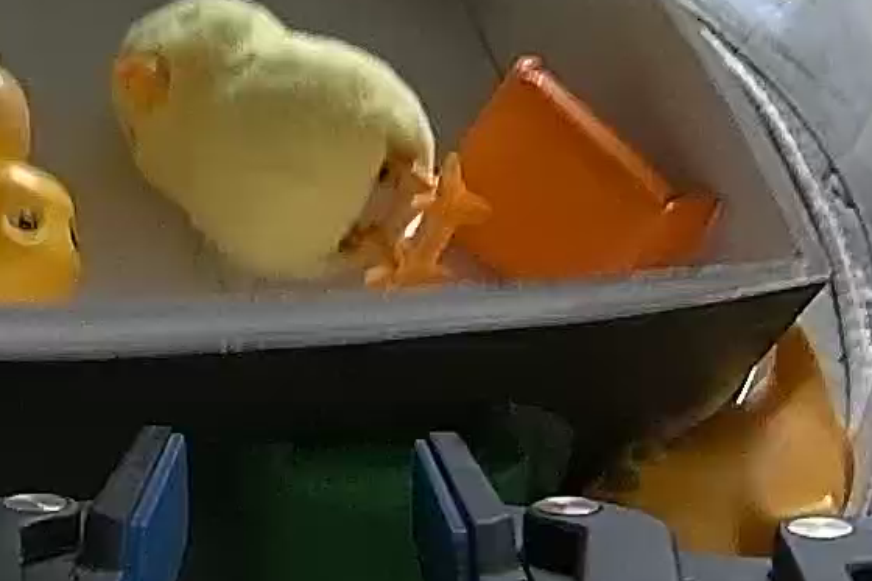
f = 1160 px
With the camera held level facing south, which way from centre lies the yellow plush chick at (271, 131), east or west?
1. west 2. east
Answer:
2
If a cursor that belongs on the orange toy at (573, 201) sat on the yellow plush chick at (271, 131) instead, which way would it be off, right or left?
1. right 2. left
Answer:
2
